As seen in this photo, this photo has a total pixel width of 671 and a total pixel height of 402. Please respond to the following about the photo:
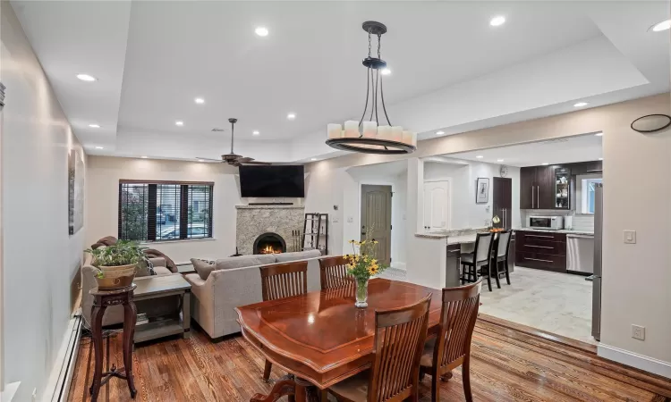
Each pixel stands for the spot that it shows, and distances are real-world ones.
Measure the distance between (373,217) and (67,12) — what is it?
252 inches

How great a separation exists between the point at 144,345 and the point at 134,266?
1459mm

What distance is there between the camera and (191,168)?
7.64 meters

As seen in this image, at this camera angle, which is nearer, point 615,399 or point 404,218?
point 615,399

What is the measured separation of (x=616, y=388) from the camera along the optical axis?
109 inches

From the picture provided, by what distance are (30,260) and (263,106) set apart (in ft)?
11.7

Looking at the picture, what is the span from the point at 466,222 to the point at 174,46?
629cm

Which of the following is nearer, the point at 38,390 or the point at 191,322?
the point at 38,390

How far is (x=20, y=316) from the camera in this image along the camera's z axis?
1.73 meters

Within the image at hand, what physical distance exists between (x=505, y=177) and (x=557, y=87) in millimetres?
5354

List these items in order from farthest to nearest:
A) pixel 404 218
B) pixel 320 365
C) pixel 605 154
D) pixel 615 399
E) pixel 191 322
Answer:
pixel 404 218, pixel 191 322, pixel 605 154, pixel 615 399, pixel 320 365

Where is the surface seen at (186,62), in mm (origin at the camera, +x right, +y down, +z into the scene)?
(-1490, -1391, 3328)

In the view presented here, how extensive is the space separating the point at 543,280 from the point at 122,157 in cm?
889

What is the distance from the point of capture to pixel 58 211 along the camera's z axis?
2.91 meters

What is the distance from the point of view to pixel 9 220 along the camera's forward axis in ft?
5.10

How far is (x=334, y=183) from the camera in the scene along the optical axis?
7.22m

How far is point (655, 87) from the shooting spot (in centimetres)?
284

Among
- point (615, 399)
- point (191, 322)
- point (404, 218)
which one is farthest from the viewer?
point (404, 218)

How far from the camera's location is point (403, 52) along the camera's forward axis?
3.11 m

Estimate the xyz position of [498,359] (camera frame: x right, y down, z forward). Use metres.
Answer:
(1.59, 1.55, 3.25)

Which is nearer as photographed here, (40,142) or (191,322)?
(40,142)

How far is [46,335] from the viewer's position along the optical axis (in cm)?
239

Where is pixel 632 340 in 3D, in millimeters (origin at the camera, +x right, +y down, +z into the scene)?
(2783, 1310, 3113)
